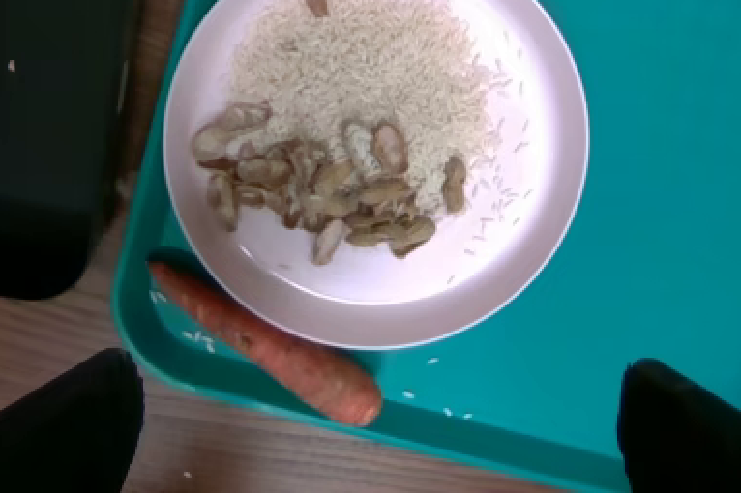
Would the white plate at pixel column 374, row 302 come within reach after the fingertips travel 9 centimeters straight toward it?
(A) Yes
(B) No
B
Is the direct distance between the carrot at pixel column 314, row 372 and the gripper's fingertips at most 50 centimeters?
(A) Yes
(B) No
A
